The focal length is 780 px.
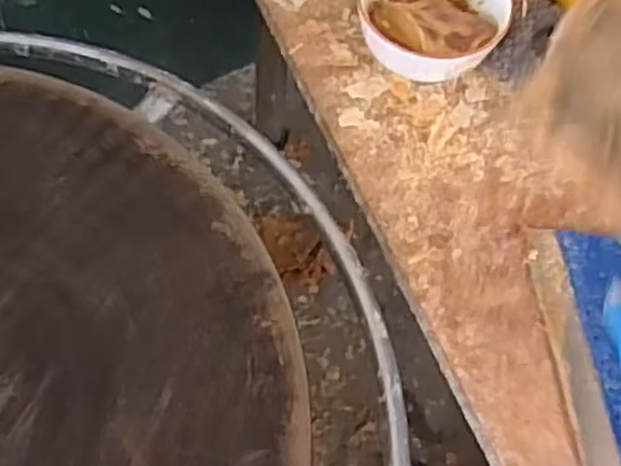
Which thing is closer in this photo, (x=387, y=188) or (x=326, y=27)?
(x=387, y=188)

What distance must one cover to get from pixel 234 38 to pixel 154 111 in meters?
0.621

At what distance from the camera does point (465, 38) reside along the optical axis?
1.989ft

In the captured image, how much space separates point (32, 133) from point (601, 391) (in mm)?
443

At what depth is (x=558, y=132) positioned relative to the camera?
374 millimetres

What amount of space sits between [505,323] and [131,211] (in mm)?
274

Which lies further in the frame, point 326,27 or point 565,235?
point 326,27

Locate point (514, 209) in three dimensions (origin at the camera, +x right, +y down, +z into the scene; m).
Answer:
(0.152, -0.017, 0.586)

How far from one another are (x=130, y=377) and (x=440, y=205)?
0.259m

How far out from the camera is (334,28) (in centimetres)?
66.8

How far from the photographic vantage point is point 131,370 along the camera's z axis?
0.495 meters

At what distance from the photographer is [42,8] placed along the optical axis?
1.008 m

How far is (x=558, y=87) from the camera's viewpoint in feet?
1.266

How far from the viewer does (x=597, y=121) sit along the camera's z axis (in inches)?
14.96

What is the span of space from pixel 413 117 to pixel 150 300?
25.7 cm

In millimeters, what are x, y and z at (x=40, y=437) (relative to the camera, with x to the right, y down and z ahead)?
(-168, 128, 473)

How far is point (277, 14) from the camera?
2.200 feet

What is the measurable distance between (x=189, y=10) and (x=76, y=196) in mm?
677

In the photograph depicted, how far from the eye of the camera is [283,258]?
1.170 metres

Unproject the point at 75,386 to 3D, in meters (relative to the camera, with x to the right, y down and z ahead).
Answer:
(-0.150, 0.099, 0.487)
